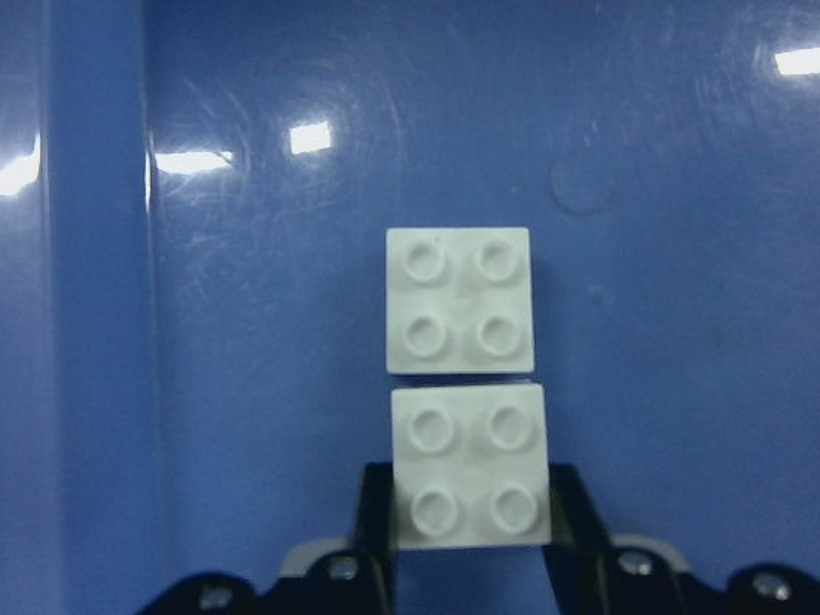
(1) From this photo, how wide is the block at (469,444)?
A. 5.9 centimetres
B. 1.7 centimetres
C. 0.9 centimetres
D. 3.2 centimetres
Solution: D
